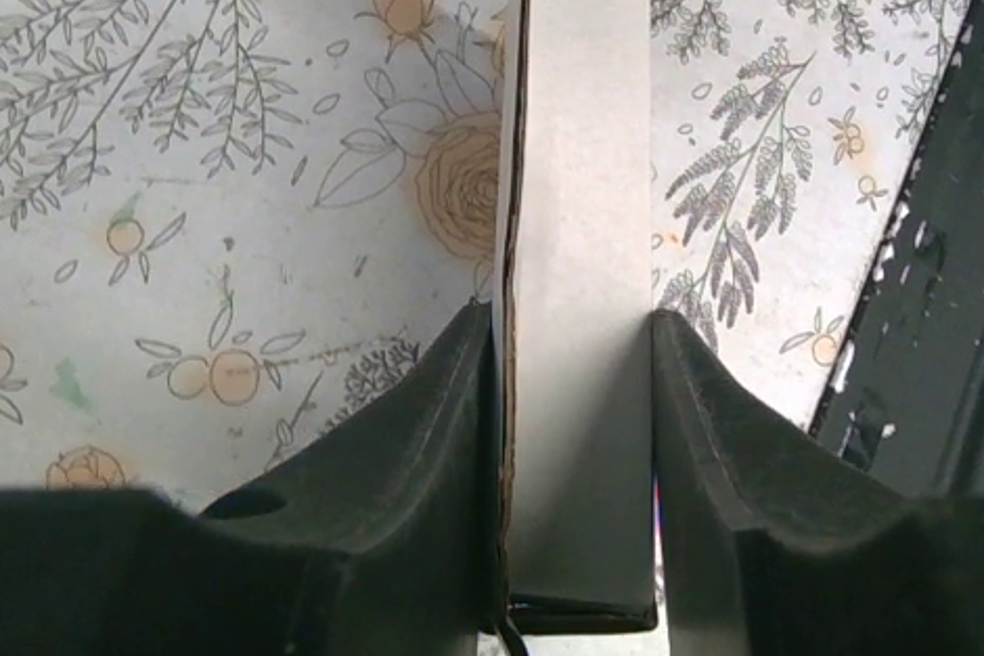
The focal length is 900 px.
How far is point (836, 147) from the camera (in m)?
0.270
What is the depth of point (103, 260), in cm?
20.9
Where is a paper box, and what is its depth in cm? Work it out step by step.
Pixel: (572, 221)
Opposite edges: (498, 212), (649, 211)
Size in the image = sqrt((649 - 498)**2 + (212 - 211)**2) = 151 px
Physical size ~ 2.5 cm
Depth = focal length * physical size / size in the image = 900 * 2.5 / 151 = 14.9 cm
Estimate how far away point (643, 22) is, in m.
0.156
